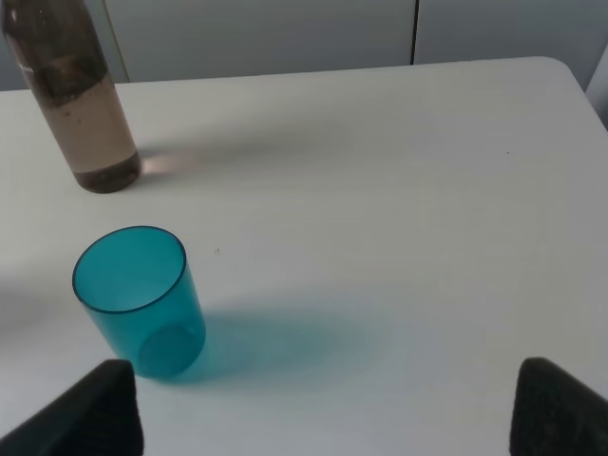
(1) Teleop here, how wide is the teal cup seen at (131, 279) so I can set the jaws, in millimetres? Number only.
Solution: 64
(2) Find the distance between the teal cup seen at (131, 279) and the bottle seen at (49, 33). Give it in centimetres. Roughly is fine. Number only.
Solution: 20
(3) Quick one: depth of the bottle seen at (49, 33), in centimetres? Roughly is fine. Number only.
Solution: 44
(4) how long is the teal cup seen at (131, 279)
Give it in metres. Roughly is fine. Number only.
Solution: 0.11
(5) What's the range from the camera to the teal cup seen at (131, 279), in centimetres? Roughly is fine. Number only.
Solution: 41
